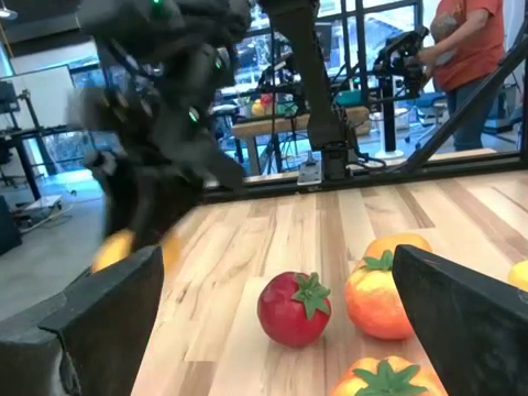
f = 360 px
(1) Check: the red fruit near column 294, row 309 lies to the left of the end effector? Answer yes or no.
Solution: No
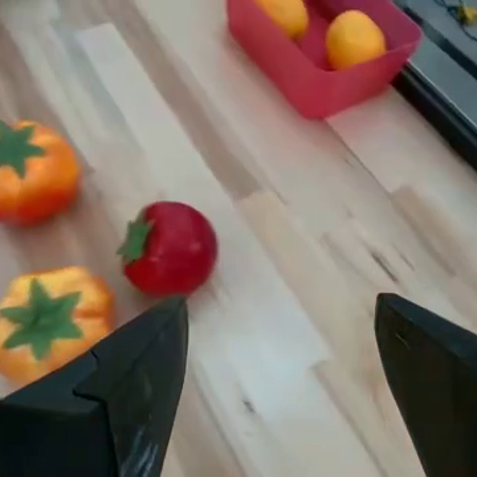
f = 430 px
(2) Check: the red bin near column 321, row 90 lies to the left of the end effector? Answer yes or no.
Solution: No
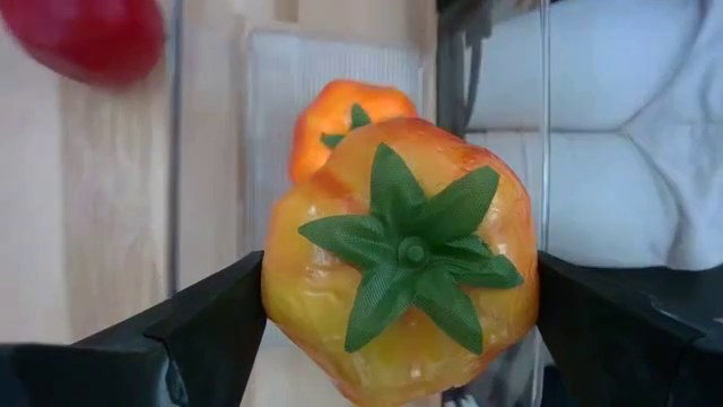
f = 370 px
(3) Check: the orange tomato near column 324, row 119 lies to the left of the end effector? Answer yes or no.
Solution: Yes
